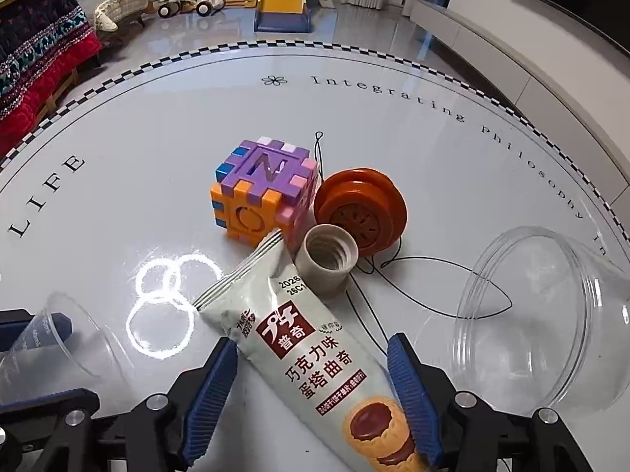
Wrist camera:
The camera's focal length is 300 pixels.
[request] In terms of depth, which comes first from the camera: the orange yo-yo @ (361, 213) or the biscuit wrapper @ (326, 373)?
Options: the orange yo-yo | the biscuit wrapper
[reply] the biscuit wrapper
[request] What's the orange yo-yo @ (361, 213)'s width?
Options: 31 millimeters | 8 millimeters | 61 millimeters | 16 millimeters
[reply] 31 millimeters
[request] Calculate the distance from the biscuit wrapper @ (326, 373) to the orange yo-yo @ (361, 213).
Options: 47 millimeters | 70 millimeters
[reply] 70 millimeters
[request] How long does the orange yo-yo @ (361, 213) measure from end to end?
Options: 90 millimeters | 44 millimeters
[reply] 44 millimeters
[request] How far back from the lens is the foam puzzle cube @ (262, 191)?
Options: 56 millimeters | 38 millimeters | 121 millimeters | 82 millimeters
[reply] 121 millimeters
